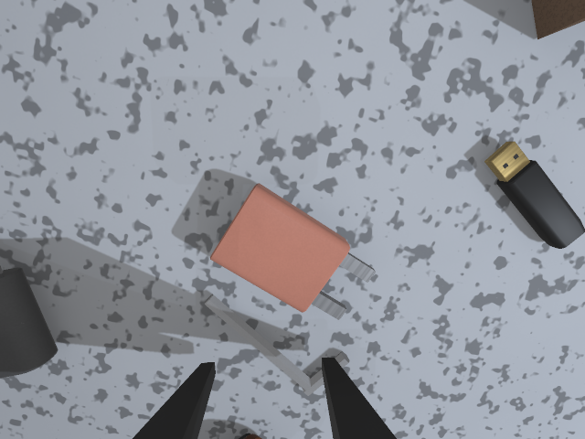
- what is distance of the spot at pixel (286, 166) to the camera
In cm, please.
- 12.1 cm
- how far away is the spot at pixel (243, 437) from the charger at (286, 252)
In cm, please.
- 11.1 cm
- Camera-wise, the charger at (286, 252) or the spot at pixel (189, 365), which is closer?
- the charger at (286, 252)
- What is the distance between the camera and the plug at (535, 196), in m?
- 0.117 m
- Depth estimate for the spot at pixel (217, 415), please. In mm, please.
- 149 mm
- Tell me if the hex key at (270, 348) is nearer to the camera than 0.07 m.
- no
